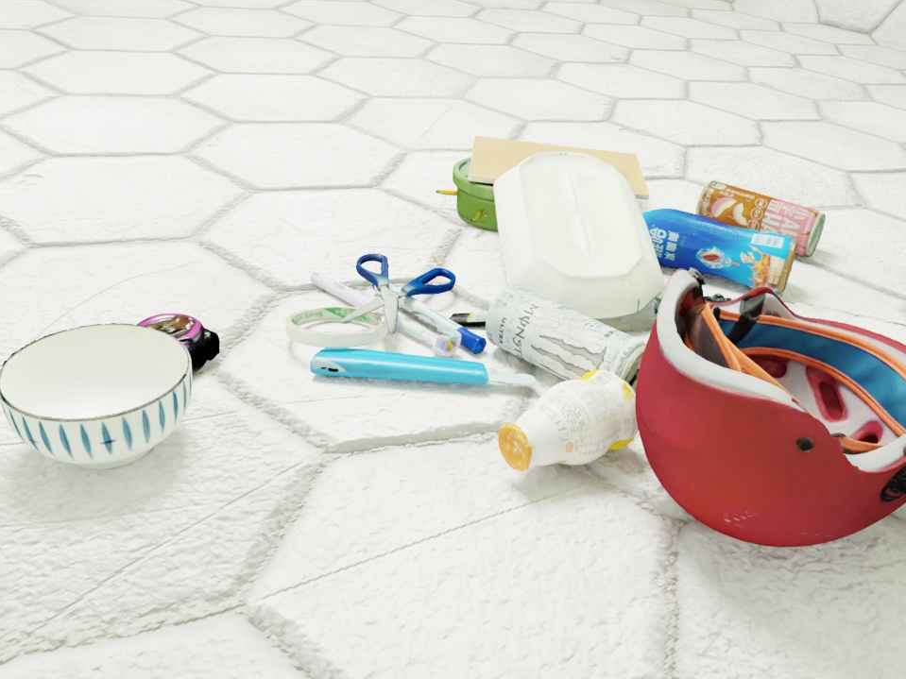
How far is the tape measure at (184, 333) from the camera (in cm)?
69.5
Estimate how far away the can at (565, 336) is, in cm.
74.7
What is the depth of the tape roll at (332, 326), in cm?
75.3
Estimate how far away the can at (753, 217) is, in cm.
105.4
